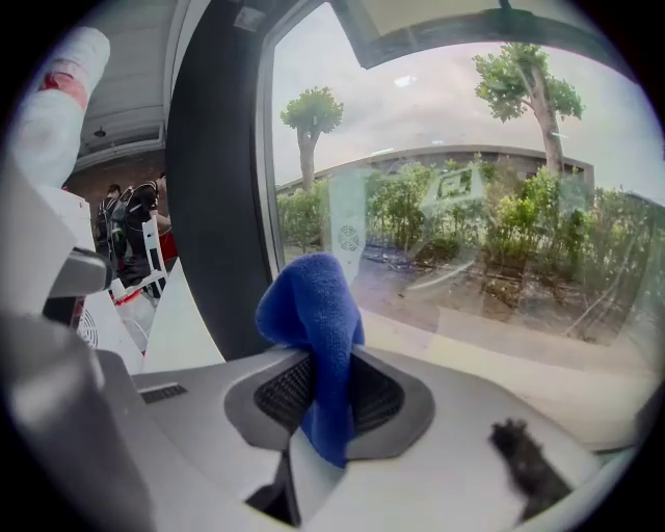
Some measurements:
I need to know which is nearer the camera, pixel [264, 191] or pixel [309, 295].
Pixel [309, 295].
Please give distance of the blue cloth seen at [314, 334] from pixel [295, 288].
3.2 centimetres.
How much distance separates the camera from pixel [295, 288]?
10.2 centimetres.
